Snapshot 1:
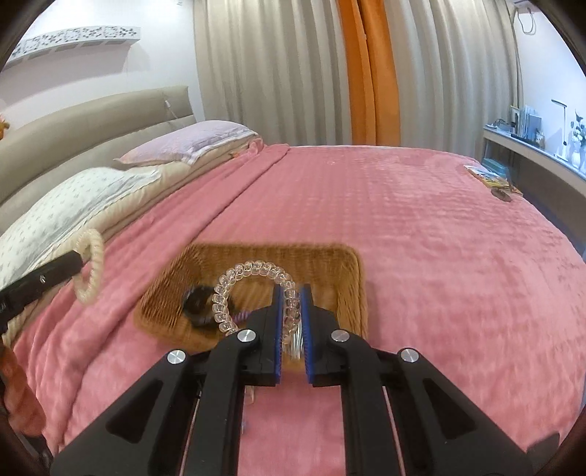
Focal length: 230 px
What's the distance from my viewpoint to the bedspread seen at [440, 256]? 343 mm
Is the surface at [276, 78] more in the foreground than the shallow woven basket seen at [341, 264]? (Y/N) N
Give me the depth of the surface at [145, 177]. 595 mm
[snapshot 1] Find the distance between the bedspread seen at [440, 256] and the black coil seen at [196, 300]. 404 mm
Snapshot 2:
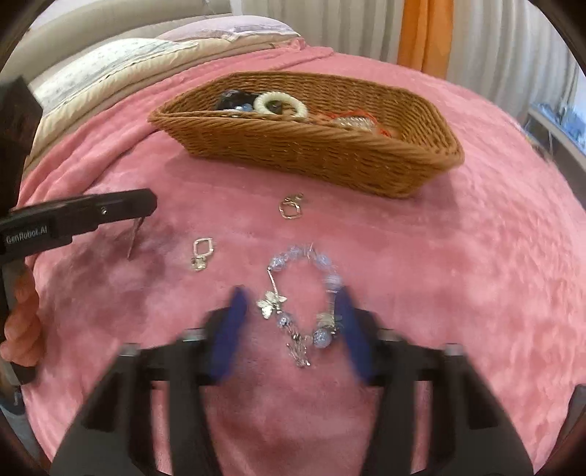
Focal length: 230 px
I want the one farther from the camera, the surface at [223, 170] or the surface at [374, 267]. the surface at [223, 170]
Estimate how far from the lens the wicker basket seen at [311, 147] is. 149 mm
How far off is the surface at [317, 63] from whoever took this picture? 616 mm
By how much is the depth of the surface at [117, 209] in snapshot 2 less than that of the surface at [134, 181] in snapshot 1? 455 mm
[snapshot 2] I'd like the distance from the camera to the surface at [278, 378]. 94 mm
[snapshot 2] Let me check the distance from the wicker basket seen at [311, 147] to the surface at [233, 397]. 160 mm
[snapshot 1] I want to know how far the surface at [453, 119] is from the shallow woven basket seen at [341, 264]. 1976 mm
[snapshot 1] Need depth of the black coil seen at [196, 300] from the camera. 276 mm
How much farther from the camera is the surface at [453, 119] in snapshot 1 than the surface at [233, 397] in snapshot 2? 1269 mm
